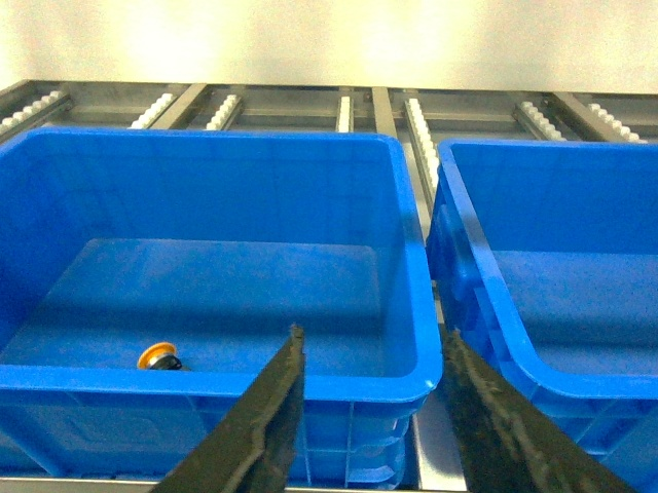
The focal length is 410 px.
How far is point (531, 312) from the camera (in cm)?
48.6
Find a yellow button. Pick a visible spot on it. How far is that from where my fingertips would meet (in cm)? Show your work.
Where the fingertips would meet: at (372, 351), depth ≈ 10.1 cm
Yellow button: at (159, 355), depth ≈ 40.6 cm
Forward = object depth − fingertip depth = 40.6 − 10.1 = 30.5 cm
Right of the fingertips ≈ -18.2 cm
Down from the fingertips ≈ 7.3 cm
Total distance = √(forward² + right² + down²) = √(30.5² + (-18.2)² + 7.3²) = 36.3 cm
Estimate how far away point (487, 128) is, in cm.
102.9
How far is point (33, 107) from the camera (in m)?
0.976
